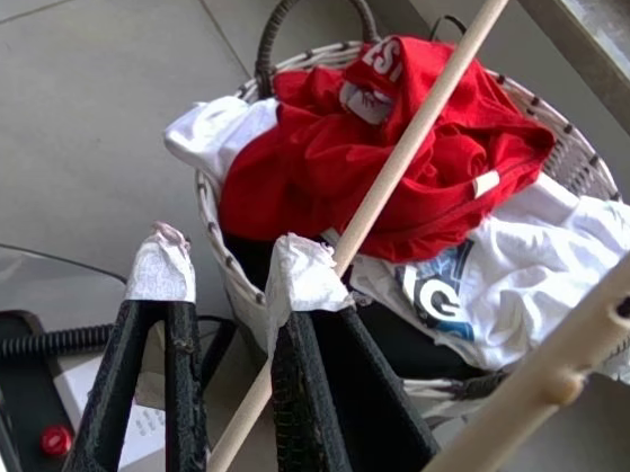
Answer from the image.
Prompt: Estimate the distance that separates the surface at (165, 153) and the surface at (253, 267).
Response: approximately 43.4 cm

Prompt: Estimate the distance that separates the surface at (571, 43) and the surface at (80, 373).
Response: approximately 64.5 cm

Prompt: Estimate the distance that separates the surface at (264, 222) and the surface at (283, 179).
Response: approximately 4.6 cm

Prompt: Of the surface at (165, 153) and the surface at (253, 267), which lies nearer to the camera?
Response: the surface at (253, 267)

